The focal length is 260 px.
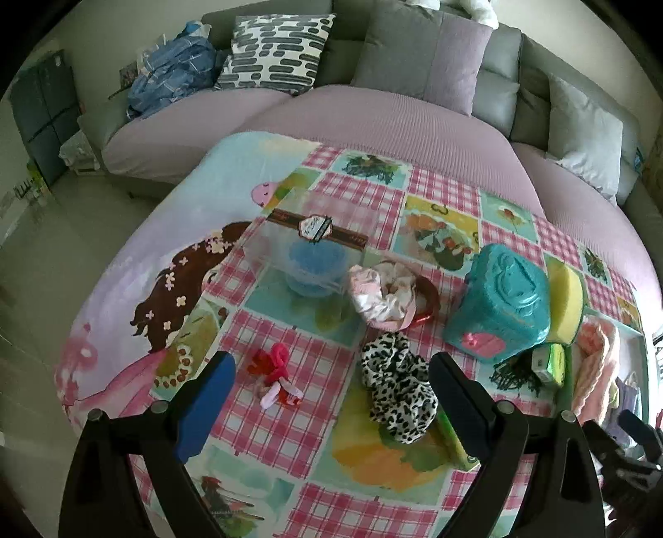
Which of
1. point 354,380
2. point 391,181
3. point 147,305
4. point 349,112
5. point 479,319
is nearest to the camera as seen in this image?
point 479,319

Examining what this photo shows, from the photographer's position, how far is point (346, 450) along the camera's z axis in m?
0.177

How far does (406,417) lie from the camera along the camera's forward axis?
16.2 centimetres

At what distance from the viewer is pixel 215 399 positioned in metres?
0.084

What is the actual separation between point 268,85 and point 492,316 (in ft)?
3.162

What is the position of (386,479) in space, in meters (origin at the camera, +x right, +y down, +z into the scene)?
(0.047, 0.161, 0.162)

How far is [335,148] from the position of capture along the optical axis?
40.6 cm

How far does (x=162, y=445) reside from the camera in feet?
0.163

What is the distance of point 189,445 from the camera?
0.198 feet

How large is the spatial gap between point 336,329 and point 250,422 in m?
0.117

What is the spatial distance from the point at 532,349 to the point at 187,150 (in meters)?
0.831

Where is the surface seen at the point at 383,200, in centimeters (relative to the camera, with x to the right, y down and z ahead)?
(7.4, -11.7, 33.2)

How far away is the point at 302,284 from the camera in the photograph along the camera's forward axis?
0.232 m

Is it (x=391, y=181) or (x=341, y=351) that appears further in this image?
(x=391, y=181)

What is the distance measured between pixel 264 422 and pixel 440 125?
27.65 inches

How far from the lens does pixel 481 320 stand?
16.8cm

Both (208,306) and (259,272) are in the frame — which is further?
(259,272)

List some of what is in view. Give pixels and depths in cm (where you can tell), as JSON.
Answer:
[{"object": "clear box", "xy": [306, 248]}, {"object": "teal box", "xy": [501, 306], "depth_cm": 15.4}, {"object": "yellow sponge", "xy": [565, 306]}, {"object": "sofa", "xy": [373, 111], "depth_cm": 53.4}, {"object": "leopard-print scrunchie", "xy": [398, 389], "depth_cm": 18.3}]
